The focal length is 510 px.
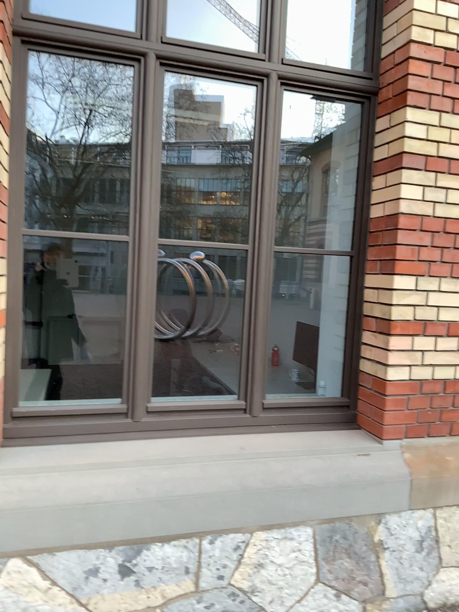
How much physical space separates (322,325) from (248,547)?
4.23ft

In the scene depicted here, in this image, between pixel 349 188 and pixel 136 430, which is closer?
pixel 136 430

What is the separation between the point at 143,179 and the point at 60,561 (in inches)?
62.0

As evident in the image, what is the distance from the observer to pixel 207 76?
2348mm

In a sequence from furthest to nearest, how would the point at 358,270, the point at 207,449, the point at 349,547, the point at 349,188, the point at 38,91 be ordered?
the point at 38,91 > the point at 349,188 > the point at 358,270 > the point at 349,547 > the point at 207,449

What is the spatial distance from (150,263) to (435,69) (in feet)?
5.20

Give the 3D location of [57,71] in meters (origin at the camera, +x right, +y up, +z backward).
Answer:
(-1.16, 1.54, -3.44)

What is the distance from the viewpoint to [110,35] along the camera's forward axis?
2.14 m

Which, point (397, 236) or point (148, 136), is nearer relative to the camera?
point (148, 136)

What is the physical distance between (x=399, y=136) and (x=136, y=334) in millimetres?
1529

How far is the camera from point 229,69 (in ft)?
7.60

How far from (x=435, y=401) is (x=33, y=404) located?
6.19ft

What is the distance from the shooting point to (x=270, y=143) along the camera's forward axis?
7.95ft

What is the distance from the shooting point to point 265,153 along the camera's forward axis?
7.93ft

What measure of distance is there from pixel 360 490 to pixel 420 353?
2.29ft

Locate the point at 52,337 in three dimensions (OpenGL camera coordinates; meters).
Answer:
(-1.61, -0.34, -4.64)

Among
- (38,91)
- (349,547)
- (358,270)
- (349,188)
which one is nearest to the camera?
(349,547)

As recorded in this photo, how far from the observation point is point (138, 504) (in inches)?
78.7

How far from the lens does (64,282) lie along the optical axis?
457 cm

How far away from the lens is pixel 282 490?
219 centimetres

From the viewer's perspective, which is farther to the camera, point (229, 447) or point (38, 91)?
point (38, 91)

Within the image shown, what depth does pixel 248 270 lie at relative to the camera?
7.84 ft

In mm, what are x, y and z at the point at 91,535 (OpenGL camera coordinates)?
(-532, -913, -1964)
